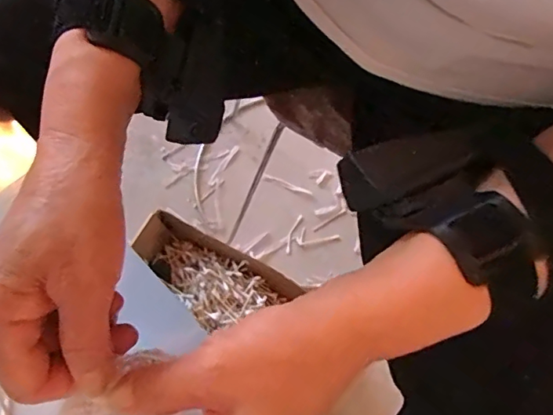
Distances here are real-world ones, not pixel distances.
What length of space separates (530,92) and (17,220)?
270 mm

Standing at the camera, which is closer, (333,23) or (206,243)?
(333,23)

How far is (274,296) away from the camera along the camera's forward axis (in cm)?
76.1

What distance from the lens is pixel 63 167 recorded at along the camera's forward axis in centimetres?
20.0

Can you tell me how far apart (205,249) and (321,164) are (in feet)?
0.840

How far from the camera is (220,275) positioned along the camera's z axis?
74.6 centimetres

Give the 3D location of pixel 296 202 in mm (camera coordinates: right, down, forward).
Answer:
(29, -8, 851)

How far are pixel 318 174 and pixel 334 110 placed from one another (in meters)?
0.459

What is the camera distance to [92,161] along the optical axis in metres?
0.204

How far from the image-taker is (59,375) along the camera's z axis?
210mm

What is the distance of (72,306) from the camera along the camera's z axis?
0.193 m

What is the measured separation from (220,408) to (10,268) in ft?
0.332

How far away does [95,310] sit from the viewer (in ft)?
0.655

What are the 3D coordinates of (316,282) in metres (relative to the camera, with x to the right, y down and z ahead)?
(0.060, 0.118, 0.816)

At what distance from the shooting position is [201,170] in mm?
850

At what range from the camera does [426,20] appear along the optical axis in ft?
0.926

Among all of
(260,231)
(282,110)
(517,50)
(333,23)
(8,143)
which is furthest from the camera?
(260,231)

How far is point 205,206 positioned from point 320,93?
0.458 m

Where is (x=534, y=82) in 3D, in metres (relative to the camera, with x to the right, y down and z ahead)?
(0.133, -0.066, 0.288)

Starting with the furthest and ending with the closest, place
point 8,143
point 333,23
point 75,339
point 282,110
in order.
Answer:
point 282,110 → point 8,143 → point 333,23 → point 75,339

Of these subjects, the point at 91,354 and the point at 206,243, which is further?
the point at 206,243

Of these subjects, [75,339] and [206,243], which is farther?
[206,243]

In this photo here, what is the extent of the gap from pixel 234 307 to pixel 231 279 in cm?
4.1
